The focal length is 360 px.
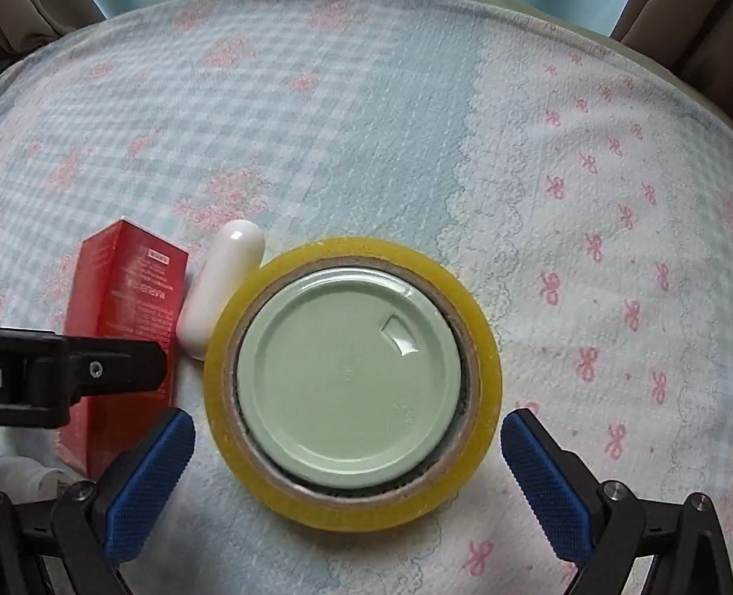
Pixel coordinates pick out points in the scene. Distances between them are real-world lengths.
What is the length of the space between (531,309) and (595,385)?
0.150ft

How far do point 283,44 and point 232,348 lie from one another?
241 mm

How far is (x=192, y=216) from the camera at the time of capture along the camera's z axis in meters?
0.171

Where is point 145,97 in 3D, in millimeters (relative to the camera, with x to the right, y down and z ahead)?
(-172, -161, 216)

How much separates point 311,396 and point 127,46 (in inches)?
16.54

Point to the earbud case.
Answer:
(222, 290)

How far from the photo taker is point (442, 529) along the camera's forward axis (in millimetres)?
119

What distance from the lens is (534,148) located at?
0.588 feet

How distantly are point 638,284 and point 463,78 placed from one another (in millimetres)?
164

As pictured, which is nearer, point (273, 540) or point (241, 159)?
point (273, 540)

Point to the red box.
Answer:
[121, 332]

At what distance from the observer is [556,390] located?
5.30 inches

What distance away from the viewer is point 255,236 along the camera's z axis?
14.9 centimetres

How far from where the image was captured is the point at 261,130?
19.0 centimetres

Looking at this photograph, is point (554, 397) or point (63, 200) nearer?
point (554, 397)

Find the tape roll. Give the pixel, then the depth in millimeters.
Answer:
[351,399], 104 millimeters

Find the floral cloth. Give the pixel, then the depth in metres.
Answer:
(611,200), 0.167 metres

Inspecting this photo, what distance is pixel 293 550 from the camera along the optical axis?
0.385 ft

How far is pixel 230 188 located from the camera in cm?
17.6

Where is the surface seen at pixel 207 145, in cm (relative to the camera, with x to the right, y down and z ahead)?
(-9.4, -9.2, 18.9)

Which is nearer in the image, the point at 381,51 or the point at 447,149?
the point at 447,149
